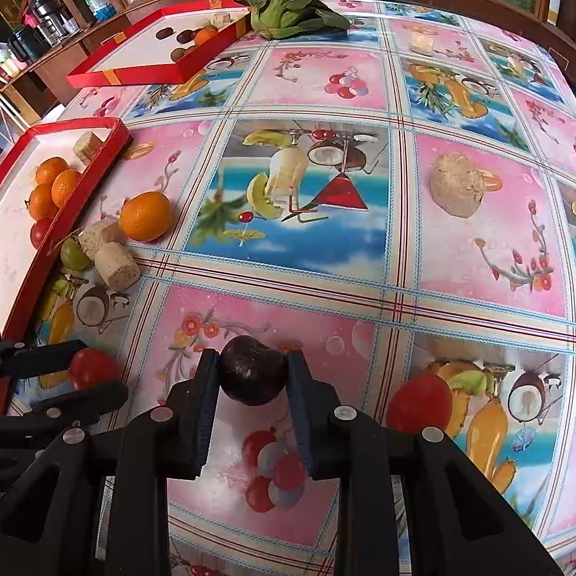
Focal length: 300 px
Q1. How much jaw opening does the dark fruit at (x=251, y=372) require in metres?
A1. 0.027 m wide.

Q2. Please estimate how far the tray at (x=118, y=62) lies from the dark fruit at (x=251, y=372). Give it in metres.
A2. Estimated: 0.515 m.

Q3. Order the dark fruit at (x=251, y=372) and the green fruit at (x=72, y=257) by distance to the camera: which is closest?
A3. The dark fruit is closer.

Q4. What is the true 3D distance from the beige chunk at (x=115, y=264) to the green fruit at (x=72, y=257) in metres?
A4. That's roughly 0.048 m.

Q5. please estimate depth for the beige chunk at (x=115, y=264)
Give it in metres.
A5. That's 0.170 m.

